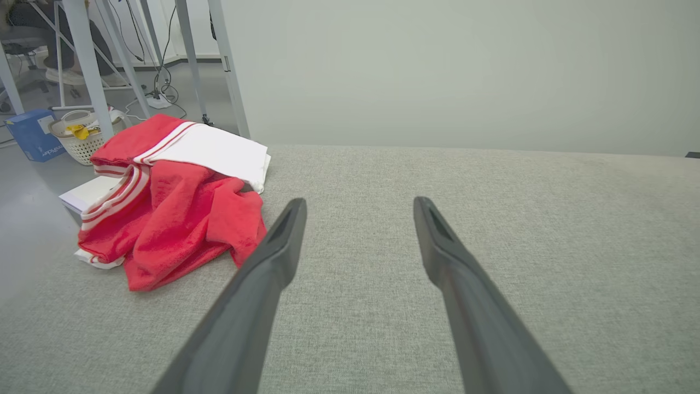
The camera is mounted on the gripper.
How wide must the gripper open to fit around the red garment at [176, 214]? 10.5 centimeters
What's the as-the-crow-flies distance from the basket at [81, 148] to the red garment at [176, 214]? 108.8 centimeters
